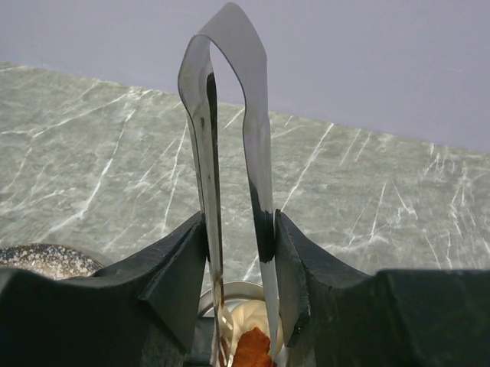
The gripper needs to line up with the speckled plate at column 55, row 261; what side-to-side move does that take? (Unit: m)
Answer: 0.220 metres left.
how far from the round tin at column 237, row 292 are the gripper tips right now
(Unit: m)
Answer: 0.181 metres.
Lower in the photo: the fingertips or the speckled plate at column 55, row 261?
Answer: The speckled plate at column 55, row 261.
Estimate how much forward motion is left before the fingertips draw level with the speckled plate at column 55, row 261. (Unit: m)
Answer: 0.065 metres.
